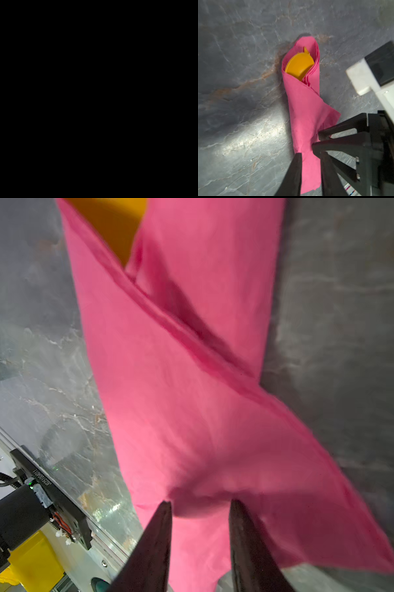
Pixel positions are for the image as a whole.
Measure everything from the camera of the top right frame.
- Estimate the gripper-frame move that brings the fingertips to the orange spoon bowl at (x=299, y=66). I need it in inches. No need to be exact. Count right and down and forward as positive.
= [0, -2, 3]
